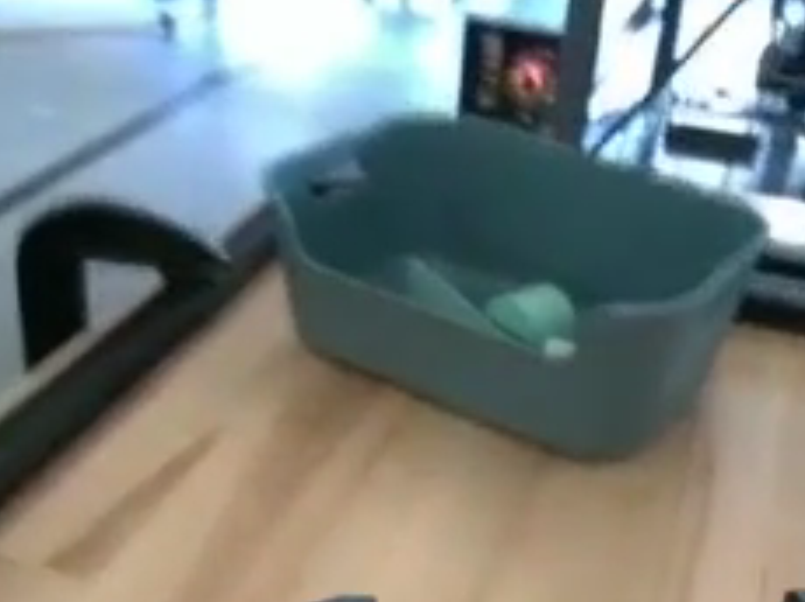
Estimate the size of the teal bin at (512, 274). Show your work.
True size: about 20.8 cm
Opposite edges: (278, 204), (716, 350)
Apparent size = sqrt((716 - 278)^2 + (350 - 204)^2) = 462 px
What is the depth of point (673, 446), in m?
0.490
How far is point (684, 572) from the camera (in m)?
0.420
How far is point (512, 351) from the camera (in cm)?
45.5
